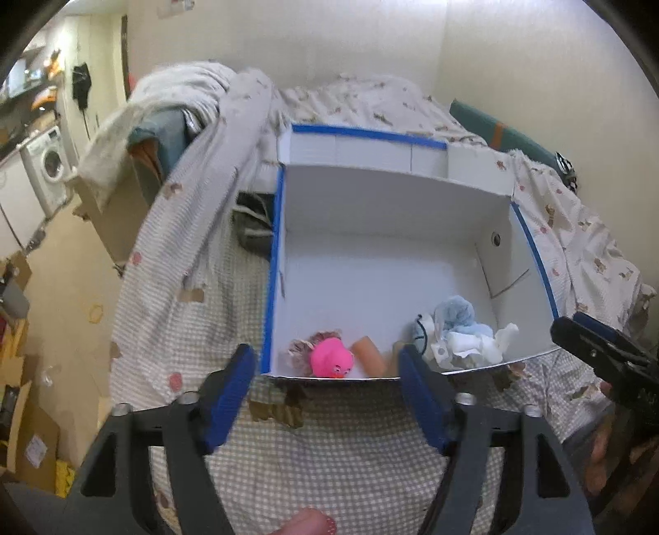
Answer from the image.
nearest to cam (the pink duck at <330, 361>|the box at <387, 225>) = The pink duck
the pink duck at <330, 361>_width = 4.6cm
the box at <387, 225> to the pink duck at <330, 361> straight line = 21.9cm
